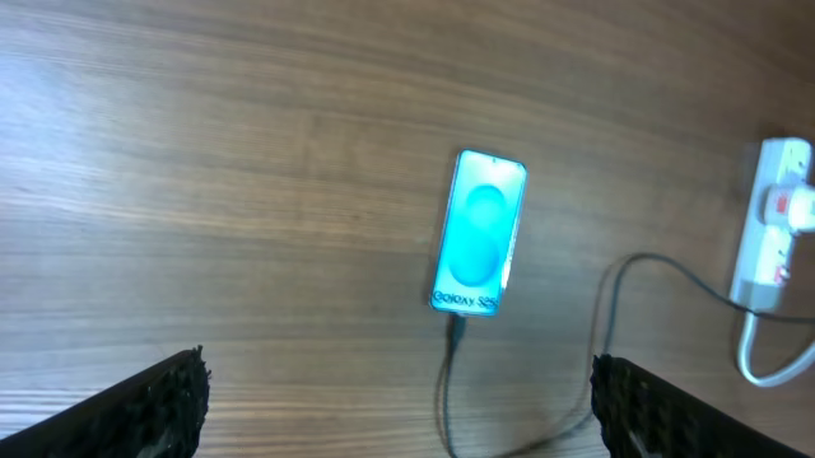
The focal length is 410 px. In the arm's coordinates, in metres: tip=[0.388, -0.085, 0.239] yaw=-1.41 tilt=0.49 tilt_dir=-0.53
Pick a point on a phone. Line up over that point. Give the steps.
Phone: pixel (481, 220)
Where the gripper would land: (307, 245)
Error right in the picture ≈ 0.155 m
Error up in the picture ≈ 0.019 m
Picture right, in the arm's axes = (cos(yaw), sin(yaw)) = (cos(-1.41), sin(-1.41)) = (0.160, -0.987)
Picture up, in the arm's axes = (-sin(yaw), cos(yaw)) = (0.987, 0.160)
Move = error right × picture right + error up × picture up = 0.155 × (0.160, -0.987) + 0.019 × (0.987, 0.160) = (0.044, -0.150) m
New position = tip + move = (0.388, -0.085) + (0.044, -0.150) = (0.432, -0.235) m
Distance to move = √(0.044² + (-0.150)²) = 0.156 m
Already lined up (within 0.02 m)? 0.156 ≥ 0.02, so no
